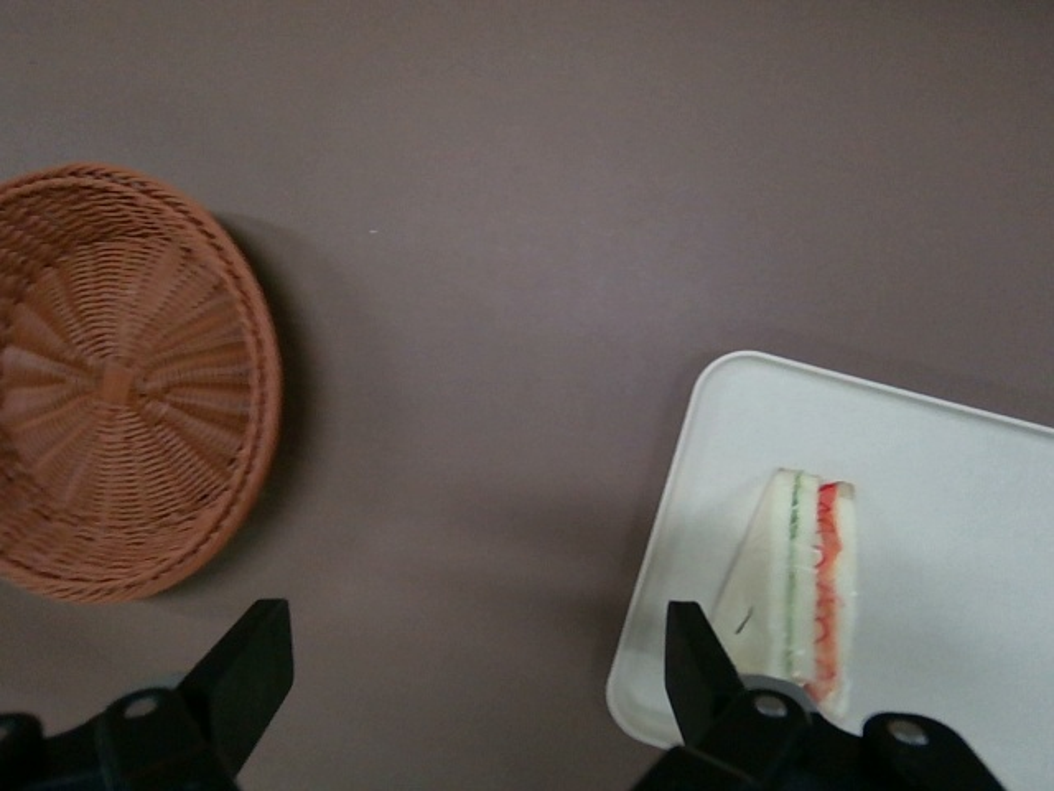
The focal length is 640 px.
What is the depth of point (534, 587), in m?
0.436
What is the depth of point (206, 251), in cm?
40.7
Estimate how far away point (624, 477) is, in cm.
42.4
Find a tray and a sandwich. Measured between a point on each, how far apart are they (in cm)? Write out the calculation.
Tray: at (923, 496), depth ≈ 39.4 cm
Sandwich: at (799, 569), depth ≈ 35.2 cm
Offset across the image ≈ 10.1 cm
Depth offset = 39.4 - 35.2 = 4.2 cm
Distance = √(offset across the image² + depth offset²) = √(10.1² + 4.2²) = 10.9 cm
